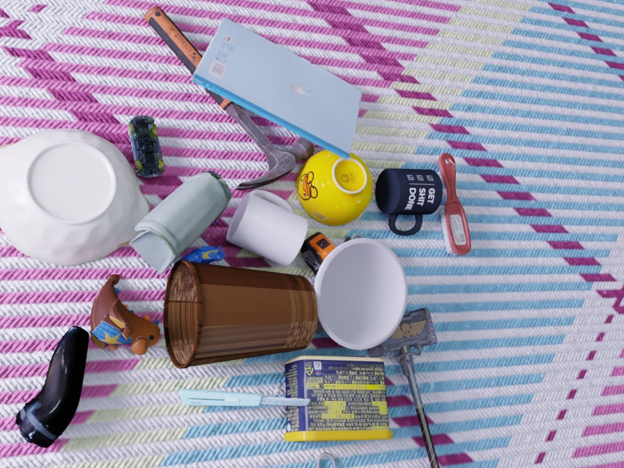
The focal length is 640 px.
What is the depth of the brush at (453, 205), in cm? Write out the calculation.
Edges: (445, 153), (459, 255)
Actual size parallel to the image plane ≈ 16.8 cm
Size in the image = √((459 - 445)² + (255 - 153)²) = 103 px
Distance from the camera = focal length × actual size / size in the image = 640 × 16.8 / 103 = 104.4 cm
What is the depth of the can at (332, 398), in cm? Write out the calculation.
Edges: (285, 396), (386, 396)
Actual size parallel to the image plane ≈ 13.4 cm
Size in the image = 386 - 285 = 101 px
Distance from the camera = focal length × actual size / size in the image = 640 × 13.4 / 101 = 84.9 cm
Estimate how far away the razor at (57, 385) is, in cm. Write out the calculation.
Edges: (88, 334), (26, 441)
Actual size parallel to the image plane ≈ 14.6 cm
Size in the image = √((88 - 26)² + (441 - 334)²) = 124 px
Distance from the camera = focal length × actual size / size in the image = 640 × 14.6 / 124 = 75.4 cm
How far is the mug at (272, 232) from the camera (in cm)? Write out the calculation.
Edges: (235, 210), (303, 241)
Actual size parallel to the image plane ≈ 10.6 cm
Size in the image = √((303 - 235)² + (241 - 210)²) = 75 px
Distance from the camera = focal length × actual size / size in the image = 640 × 10.6 / 75 = 90.5 cm
